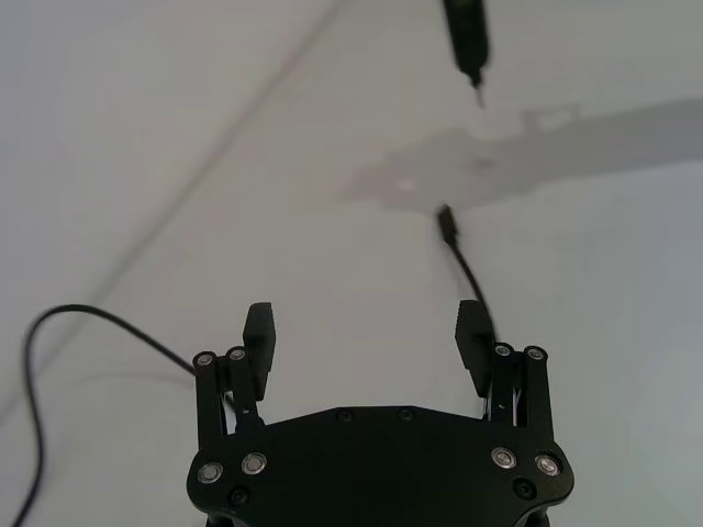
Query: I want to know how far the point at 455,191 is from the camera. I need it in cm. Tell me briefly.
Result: Depth: 33.6 centimetres.
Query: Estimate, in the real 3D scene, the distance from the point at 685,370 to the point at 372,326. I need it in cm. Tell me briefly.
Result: Somewhere around 16.4 centimetres.
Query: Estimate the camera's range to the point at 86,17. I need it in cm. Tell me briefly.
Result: Close to 31.1 centimetres.
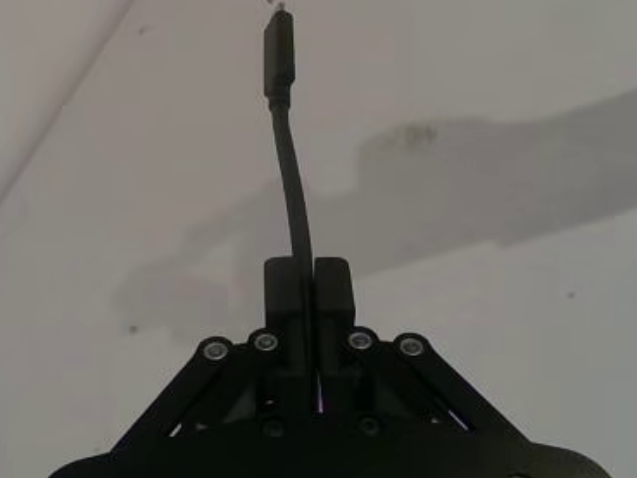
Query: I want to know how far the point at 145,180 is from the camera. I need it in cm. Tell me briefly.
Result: Depth: 40.5 centimetres.
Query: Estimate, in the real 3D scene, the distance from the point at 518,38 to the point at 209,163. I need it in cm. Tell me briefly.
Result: Somewhere around 19.9 centimetres.
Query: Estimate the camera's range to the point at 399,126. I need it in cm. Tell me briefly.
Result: Close to 38.0 centimetres.
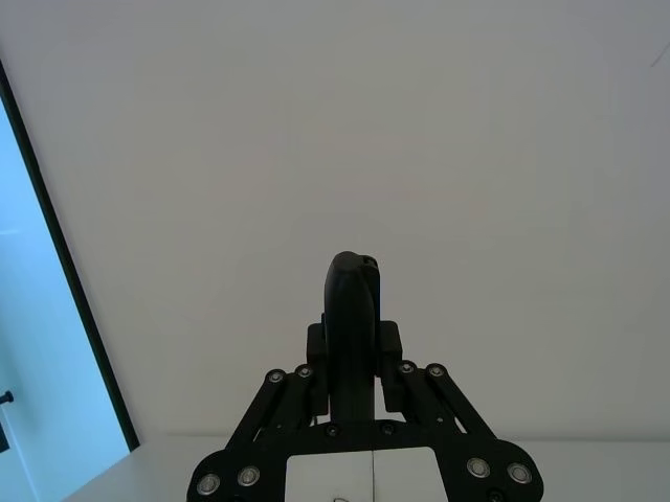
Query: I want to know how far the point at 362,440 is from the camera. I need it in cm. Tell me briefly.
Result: Depth: 10.7 centimetres.
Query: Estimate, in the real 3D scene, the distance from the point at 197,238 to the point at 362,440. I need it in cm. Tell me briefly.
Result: Somewhere around 61.2 centimetres.
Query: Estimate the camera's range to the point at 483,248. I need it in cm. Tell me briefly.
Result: Close to 50.7 centimetres.
